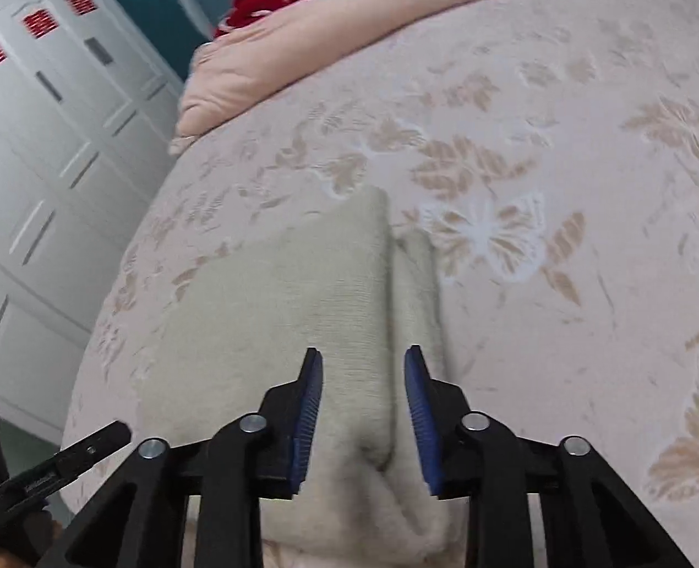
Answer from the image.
- depth of the surface at column 654, row 284 (centimetres): 16.0
- the surface at column 131, row 333 observed depth (centimetres): 45.4
- shallower of the surface at column 174, row 189 and the surface at column 451, row 130: surface at column 451, row 130
- the surface at column 121, row 67 distance from lens (centimetres): 128.6
- the surface at column 437, row 114 depth estimate (centimetres): 37.5
- estimated depth of the surface at column 151, row 323 (centimetres): 43.5
